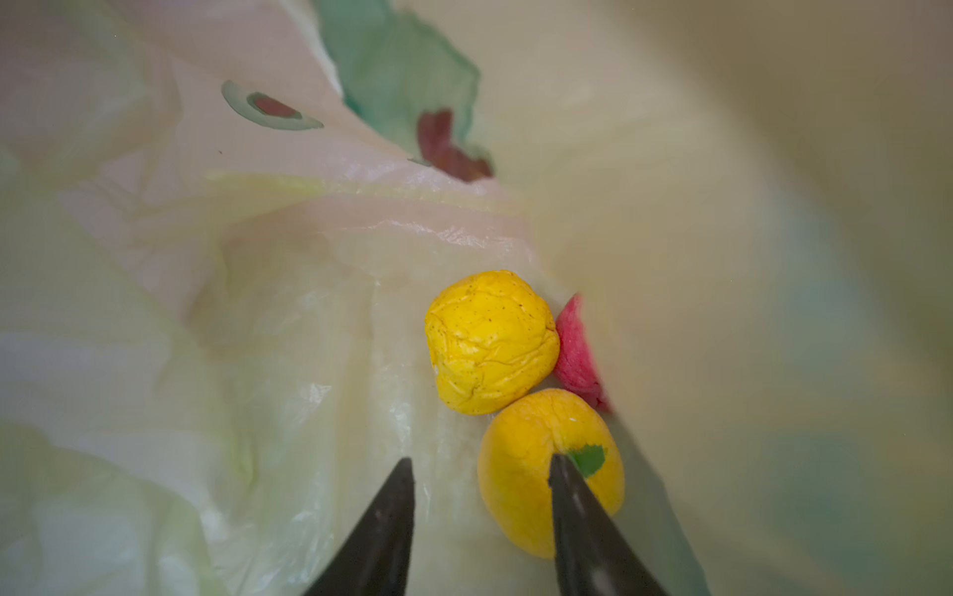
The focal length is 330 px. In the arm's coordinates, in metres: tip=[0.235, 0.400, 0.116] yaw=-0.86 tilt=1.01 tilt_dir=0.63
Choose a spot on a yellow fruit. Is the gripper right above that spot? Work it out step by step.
Yellow fruit: pixel (488, 321)
Where the gripper would land: (454, 490)
Gap right in the picture ≈ 0.009 m
Gap up in the picture ≈ 0.064 m
Picture right, in the arm's axes = (cos(yaw), sin(yaw)) = (cos(-0.86), sin(-0.86)) = (0.652, -0.758)
Picture up, in the arm's axes = (-sin(yaw), cos(yaw)) = (0.758, 0.652)
Move = gap right × picture right + gap up × picture up = 0.009 × (0.652, -0.758) + 0.064 × (0.758, 0.652) = (0.054, 0.035) m
Goal = tip + move = (0.235, 0.400) + (0.054, 0.035) = (0.289, 0.435) m
Distance to move = √(0.054² + 0.035²) = 0.064 m
Lined up (within 0.02 m)? 0.064 ≥ 0.02, so no
